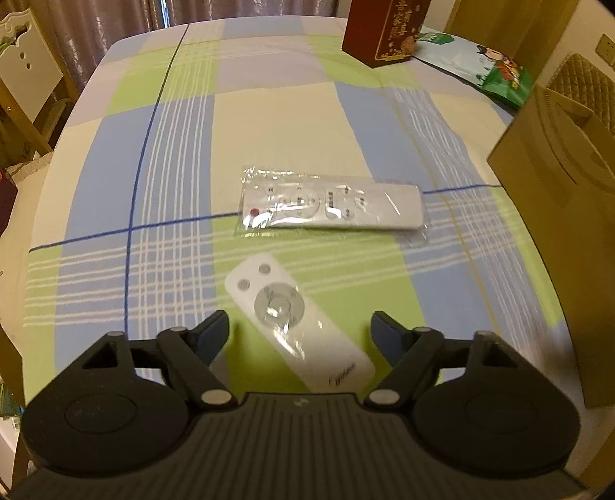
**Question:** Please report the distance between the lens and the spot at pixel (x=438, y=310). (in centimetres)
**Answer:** approx. 20.3 cm

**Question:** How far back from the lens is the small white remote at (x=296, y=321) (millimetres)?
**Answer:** approx. 177 mm

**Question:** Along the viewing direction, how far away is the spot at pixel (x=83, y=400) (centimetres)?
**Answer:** approx. 4.5 cm

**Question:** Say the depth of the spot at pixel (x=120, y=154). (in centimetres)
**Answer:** approx. 24.3 cm

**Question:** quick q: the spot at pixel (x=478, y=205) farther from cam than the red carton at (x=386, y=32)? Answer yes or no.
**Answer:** no

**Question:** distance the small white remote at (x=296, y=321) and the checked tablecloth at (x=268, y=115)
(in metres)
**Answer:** approx. 0.215 m

